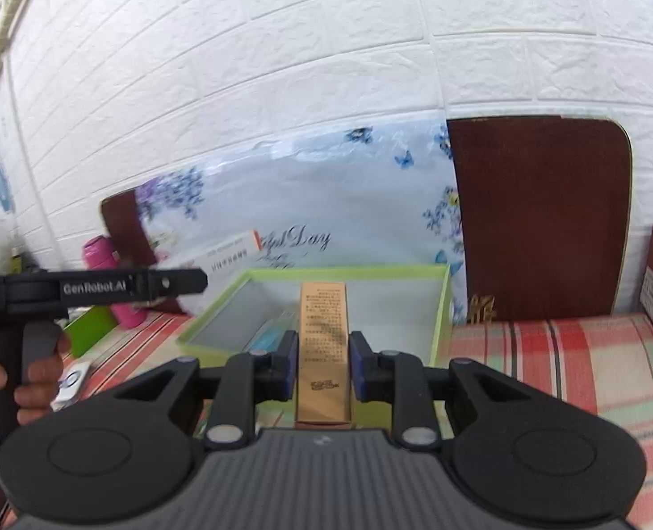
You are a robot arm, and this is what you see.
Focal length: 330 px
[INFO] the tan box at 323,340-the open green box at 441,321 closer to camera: tan box
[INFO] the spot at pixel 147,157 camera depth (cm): 46.5
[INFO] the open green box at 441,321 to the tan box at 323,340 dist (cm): 17.9
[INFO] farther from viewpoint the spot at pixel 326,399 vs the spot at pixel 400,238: spot at pixel 400,238
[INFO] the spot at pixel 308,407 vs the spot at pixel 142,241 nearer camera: spot at pixel 308,407
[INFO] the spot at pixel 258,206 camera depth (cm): 41.0
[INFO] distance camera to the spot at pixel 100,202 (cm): 55.6
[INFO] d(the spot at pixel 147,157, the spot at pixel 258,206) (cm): 23.5
